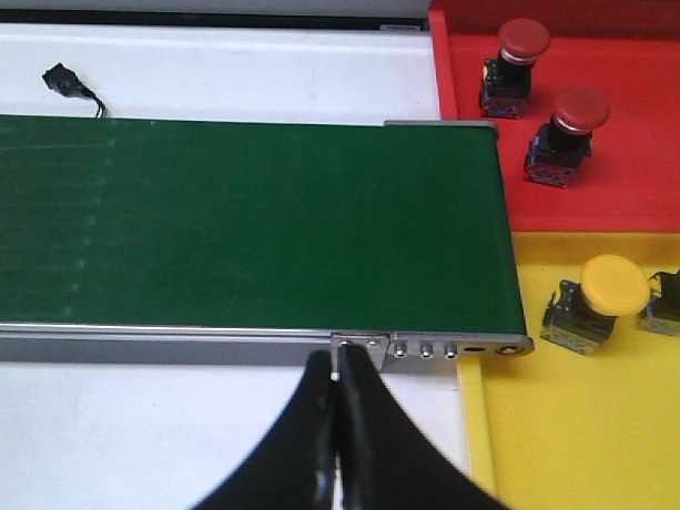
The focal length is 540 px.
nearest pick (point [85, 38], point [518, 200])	Point [518, 200]
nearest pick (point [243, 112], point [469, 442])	Point [469, 442]
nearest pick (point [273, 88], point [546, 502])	Point [546, 502]
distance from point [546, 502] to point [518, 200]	0.212 m
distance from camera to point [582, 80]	0.481 m
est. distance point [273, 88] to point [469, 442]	0.329 m
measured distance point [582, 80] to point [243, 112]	0.300 m
